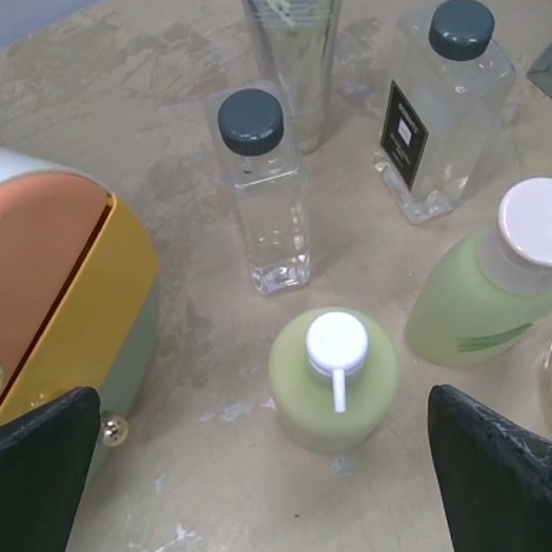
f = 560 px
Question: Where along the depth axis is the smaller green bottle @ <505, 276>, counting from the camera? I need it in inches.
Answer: It's roughly 11 inches from the lens.

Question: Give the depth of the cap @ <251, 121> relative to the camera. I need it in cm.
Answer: Its depth is about 30 centimetres.

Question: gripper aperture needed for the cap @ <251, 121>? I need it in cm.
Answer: I'd estimate 3 centimetres.

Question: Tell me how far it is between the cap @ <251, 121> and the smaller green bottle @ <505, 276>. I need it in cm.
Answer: It's about 16 centimetres.

